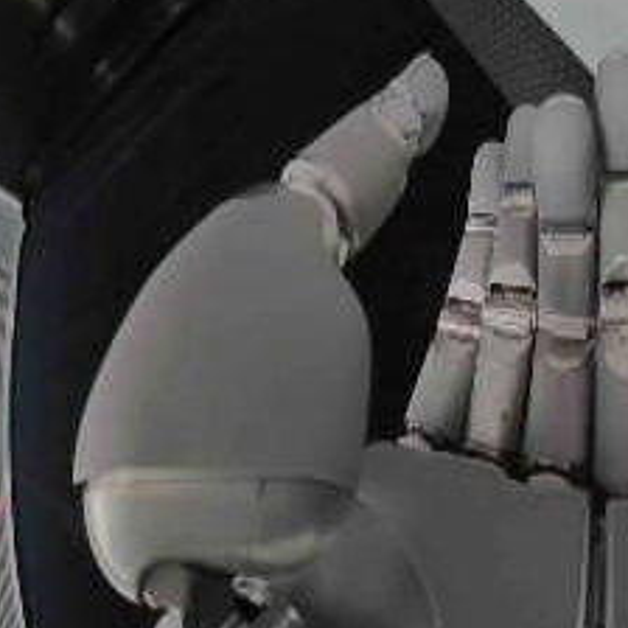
In the depth comparison of the spot at (x=595, y=7) and the spot at (x=208, y=113), the closer one is the spot at (x=595, y=7).
The spot at (x=236, y=1) lies at roughly 1.150 metres from the camera.
From where the picture was taken, the spot at (x=438, y=256) is about 0.647 metres away.
Between the spot at (x=522, y=82) and the spot at (x=407, y=220), the more distant from the lens is the spot at (x=407, y=220).
The camera sees the spot at (x=124, y=256) at a depth of 1.095 metres.
